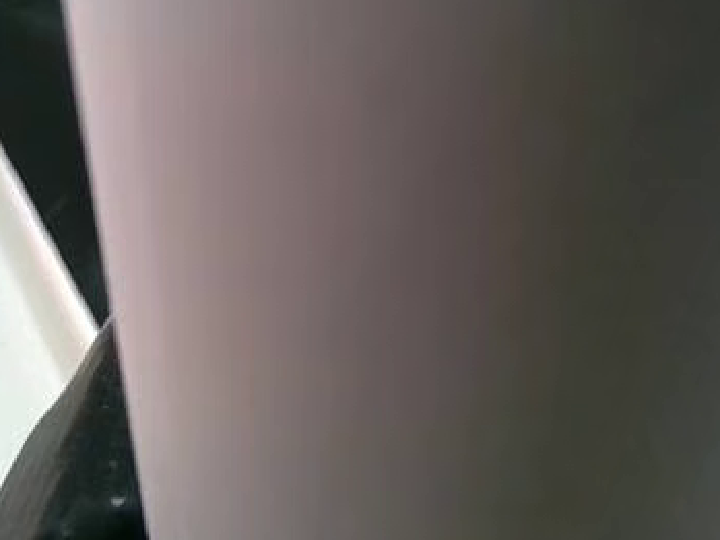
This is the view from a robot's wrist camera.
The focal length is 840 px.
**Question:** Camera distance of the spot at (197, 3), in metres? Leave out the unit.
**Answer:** 0.047

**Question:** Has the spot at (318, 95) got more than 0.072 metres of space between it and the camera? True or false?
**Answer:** false

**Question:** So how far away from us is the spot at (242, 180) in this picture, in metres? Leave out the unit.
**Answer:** 0.051

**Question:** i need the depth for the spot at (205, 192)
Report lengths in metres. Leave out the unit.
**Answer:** 0.053

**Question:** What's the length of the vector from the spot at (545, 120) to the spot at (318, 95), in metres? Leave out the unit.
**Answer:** 0.013

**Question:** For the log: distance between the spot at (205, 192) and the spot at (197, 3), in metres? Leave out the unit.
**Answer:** 0.012

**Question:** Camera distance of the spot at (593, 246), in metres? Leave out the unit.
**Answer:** 0.049

